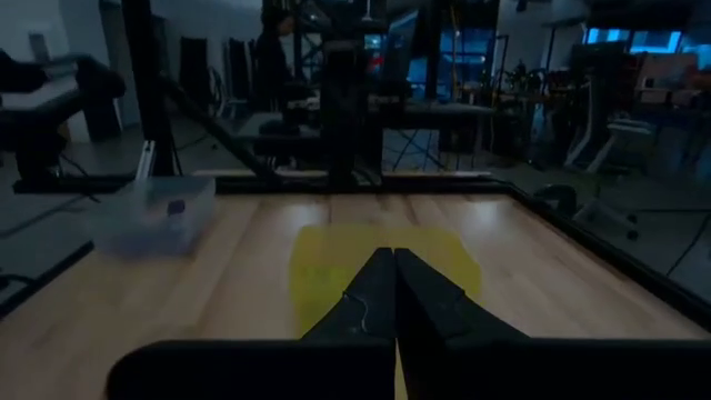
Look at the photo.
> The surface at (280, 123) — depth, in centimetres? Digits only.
106.4
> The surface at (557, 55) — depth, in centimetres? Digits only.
476.7
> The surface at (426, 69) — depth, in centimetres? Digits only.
110.7
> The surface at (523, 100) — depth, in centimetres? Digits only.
486.4
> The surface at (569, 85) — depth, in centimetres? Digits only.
443.6
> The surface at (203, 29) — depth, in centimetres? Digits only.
488.0
